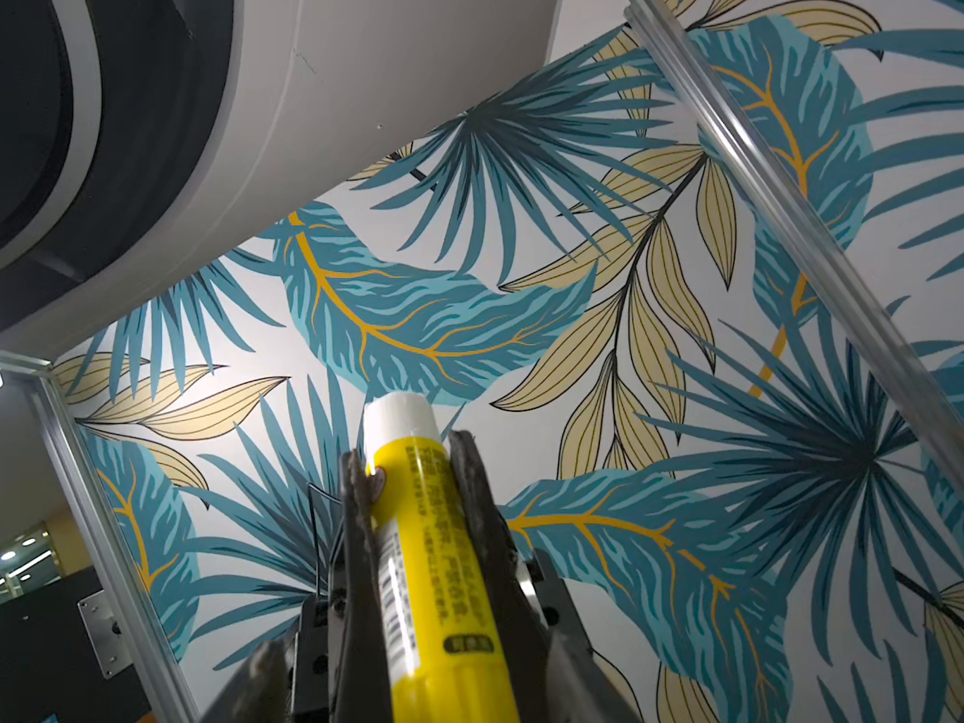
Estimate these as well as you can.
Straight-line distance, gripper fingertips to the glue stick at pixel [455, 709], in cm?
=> That's about 1.5 cm.
